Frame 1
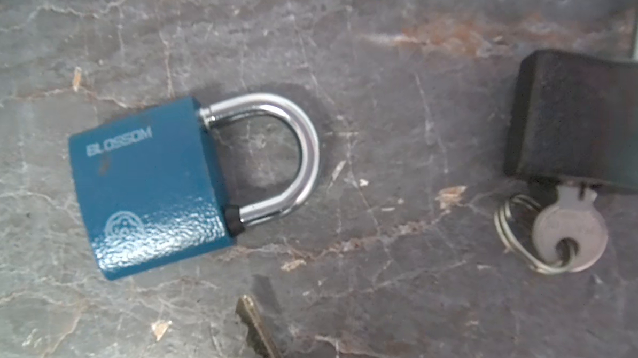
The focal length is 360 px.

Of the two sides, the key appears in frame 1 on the right.
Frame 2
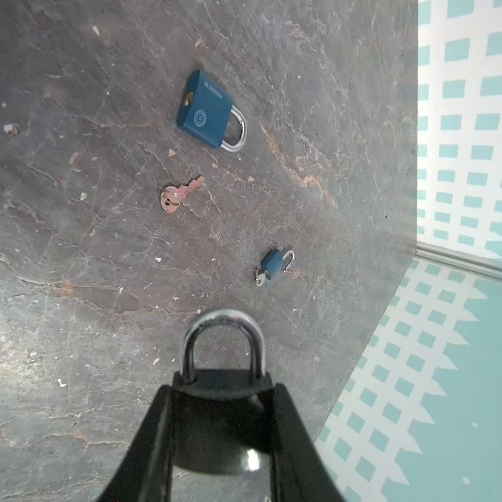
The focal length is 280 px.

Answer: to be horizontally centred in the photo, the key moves right.
